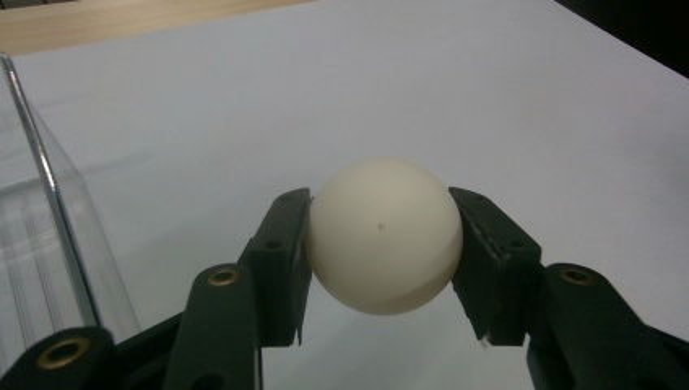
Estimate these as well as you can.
In the depth comparison of the white ball located at 382,236 and the spot at 602,109, the closer one is the white ball located at 382,236.
The photo places the spot at 116,99 at a depth of 23.5cm.
Of the spot at 173,234 and the spot at 151,101, the one sitting further away is the spot at 151,101.
The photo places the spot at 23,171 at a depth of 19.1cm.
The z-distance from the camera to the spot at 147,363 is 6.4cm.
From where the picture was taken, the spot at 160,72 is about 25.8cm away.
